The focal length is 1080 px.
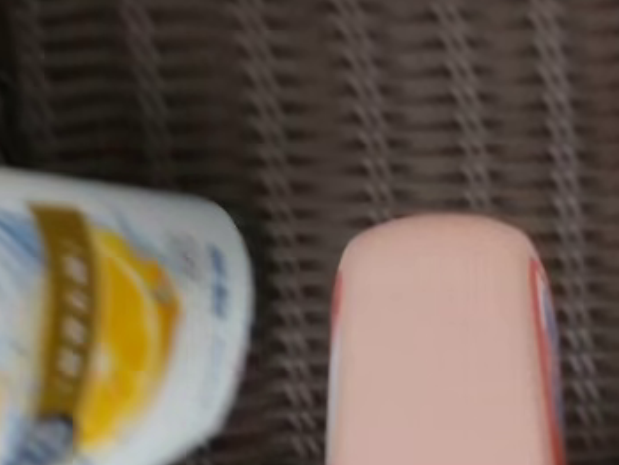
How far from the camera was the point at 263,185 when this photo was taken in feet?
0.831

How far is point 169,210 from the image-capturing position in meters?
0.233

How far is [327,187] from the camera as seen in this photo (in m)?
0.252

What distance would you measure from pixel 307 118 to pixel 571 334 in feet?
0.263

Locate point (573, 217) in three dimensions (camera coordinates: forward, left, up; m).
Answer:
(0.247, -0.062, 0.003)

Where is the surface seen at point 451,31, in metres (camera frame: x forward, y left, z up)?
(0.246, -0.032, 0.046)

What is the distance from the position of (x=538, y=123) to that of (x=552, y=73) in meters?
0.012

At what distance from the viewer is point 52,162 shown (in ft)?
0.835

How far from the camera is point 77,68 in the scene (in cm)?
25.4

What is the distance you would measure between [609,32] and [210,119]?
0.310ft

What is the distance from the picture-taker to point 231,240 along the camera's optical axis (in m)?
0.251

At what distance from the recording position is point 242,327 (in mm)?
249

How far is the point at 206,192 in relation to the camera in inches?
10.03

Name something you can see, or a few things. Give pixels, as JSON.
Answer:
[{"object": "pink bottle", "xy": [440, 409]}]

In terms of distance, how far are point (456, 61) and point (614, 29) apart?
3.7cm
